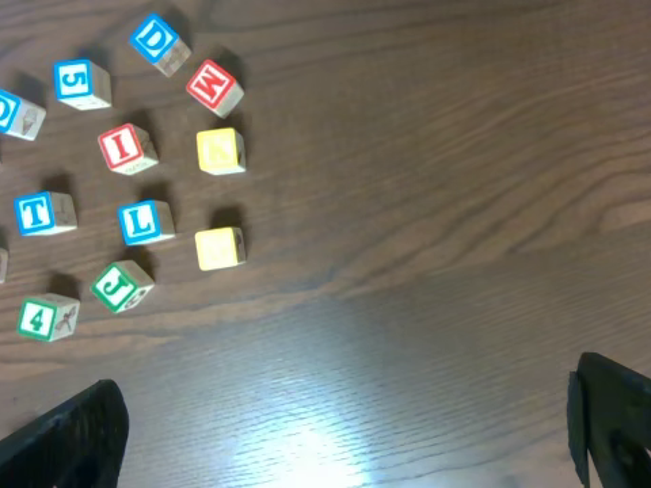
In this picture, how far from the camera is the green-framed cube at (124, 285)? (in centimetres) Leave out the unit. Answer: 35.1
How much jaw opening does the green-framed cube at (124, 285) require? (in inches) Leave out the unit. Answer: 1.5
